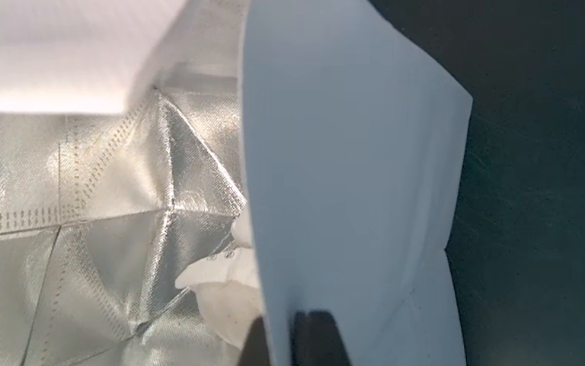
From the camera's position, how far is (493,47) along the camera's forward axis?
1.041 ft

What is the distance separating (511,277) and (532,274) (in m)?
0.011

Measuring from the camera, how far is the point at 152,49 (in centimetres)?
7.1

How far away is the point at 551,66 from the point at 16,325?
1.104ft

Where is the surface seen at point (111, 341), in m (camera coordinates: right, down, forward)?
(-0.117, 0.091, 0.355)

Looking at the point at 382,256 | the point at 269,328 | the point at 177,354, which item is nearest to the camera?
the point at 269,328

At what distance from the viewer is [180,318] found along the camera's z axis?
1.188 feet

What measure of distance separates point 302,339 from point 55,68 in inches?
2.17

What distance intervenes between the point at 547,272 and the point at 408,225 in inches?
5.82

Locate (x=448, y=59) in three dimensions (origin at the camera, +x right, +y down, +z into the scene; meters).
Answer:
(0.101, -0.076, 0.327)

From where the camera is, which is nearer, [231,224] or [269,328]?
[269,328]

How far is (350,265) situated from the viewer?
0.132m

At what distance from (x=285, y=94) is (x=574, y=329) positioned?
268mm

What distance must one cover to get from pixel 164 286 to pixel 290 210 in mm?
290

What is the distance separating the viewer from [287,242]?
0.320ft

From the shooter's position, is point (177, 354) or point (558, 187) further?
point (177, 354)

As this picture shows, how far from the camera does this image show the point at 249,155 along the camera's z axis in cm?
8.5

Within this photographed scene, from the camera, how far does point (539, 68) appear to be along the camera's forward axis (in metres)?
0.308

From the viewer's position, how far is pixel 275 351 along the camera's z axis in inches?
3.39

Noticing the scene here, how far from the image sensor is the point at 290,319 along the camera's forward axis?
0.312 ft

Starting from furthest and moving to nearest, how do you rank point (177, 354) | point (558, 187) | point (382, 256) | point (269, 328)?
point (177, 354), point (558, 187), point (382, 256), point (269, 328)

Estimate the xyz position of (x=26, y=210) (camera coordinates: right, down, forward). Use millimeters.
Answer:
(-151, 13, 294)
